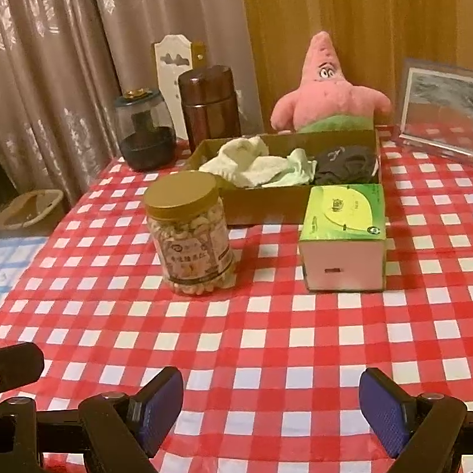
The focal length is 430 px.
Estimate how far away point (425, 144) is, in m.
0.76
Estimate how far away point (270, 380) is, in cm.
42.9
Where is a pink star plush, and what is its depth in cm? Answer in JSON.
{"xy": [324, 94], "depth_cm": 73.7}
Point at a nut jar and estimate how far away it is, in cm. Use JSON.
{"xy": [185, 215], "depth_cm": 48.1}
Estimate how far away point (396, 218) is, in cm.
61.4
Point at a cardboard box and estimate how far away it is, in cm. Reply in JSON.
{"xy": [343, 233], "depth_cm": 46.4}
